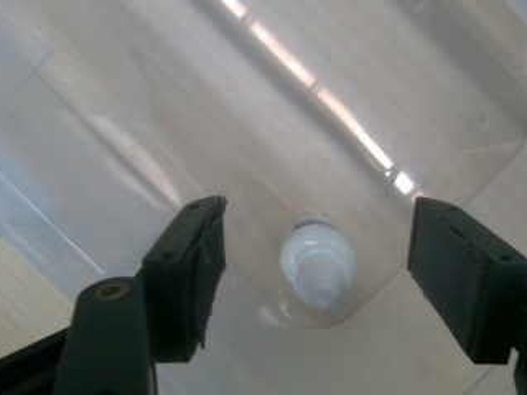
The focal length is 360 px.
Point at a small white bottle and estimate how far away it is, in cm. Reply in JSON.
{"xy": [317, 255], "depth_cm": 12.9}
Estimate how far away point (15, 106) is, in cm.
18.8
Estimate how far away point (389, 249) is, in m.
0.195
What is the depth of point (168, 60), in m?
0.187
